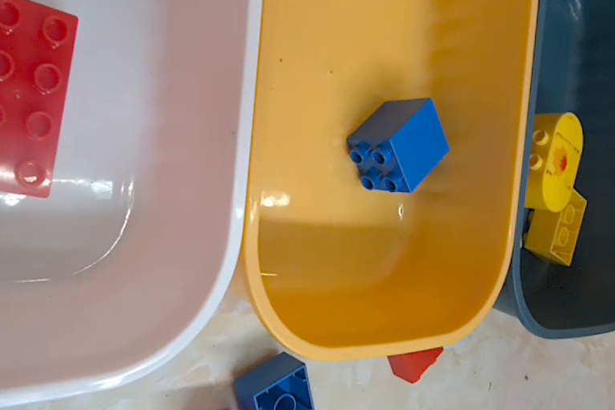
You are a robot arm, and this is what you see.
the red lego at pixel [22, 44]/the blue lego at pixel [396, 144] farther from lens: blue lego
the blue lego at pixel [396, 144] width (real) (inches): 2.0
